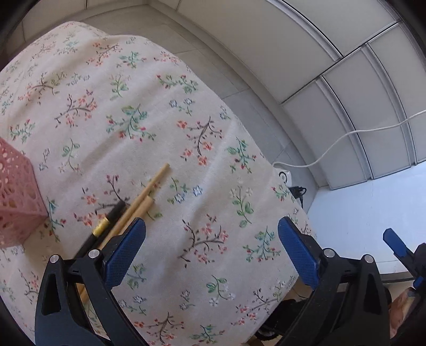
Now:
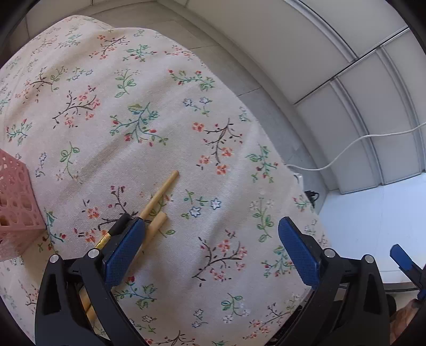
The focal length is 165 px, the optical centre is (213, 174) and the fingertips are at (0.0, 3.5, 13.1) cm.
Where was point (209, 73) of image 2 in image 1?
[193, 77]
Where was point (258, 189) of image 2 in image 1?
[237, 178]
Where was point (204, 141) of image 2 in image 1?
[187, 136]
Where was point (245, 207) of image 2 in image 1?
[224, 194]
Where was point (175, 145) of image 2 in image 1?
[161, 140]
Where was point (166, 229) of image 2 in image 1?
[154, 212]
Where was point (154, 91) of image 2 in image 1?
[144, 94]
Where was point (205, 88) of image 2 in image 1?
[189, 90]
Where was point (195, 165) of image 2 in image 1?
[179, 157]
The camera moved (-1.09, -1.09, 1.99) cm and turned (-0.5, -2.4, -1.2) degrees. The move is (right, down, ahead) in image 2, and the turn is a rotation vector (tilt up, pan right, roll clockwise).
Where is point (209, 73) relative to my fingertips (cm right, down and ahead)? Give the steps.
Match in image 1: (193, 77)
Lens distortion: too large to triangulate
Estimated depth ≈ 17.3 cm
Right of the camera ≈ -0.4 cm
Down from the camera ≈ -12.2 cm
Offset = (right, down, depth) − fingertips = (-0.4, -12.2, 17.3) − (0.0, 3.5, 13.1) = (-0.4, -15.7, 4.2) cm
If I closed now, would that point be between the fingertips? no
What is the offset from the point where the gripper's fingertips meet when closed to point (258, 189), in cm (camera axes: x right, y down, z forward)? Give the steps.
Match in image 1: (237, 178)
Lens distortion: too large to triangulate
Estimated depth ≈ 15.7 cm
Right of the camera ≈ 4.5 cm
Down from the camera ≈ 1.5 cm
Offset = (right, down, depth) − fingertips = (4.5, 1.5, 15.7) − (0.0, 3.5, 13.1) = (4.5, -2.0, 2.6) cm
If I closed now, would that point be between the fingertips? no
